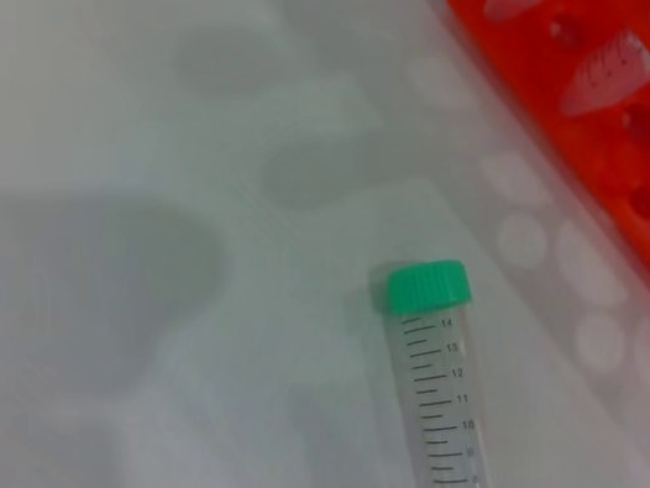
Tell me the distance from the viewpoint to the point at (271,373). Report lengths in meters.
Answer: 0.187 m
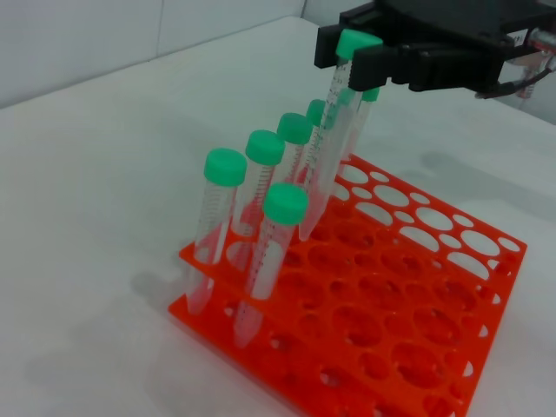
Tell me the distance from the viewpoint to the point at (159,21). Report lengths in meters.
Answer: 0.586 m
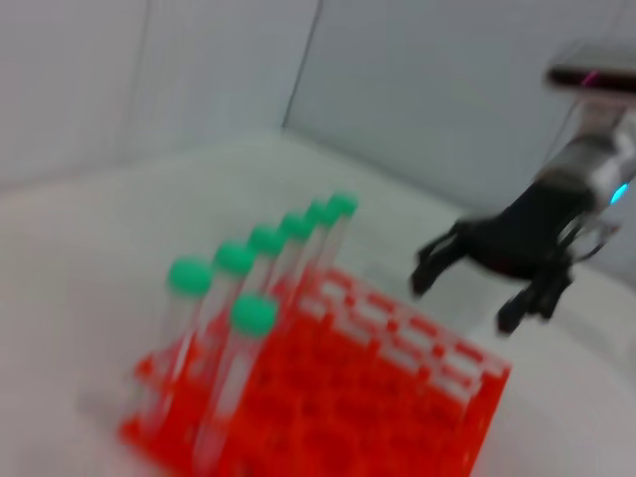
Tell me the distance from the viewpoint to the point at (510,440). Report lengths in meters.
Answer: 0.444 m
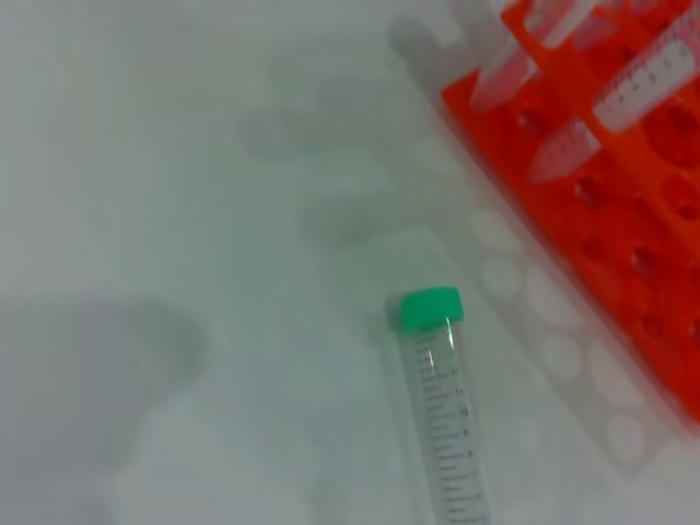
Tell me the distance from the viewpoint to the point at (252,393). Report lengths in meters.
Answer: 0.205 m
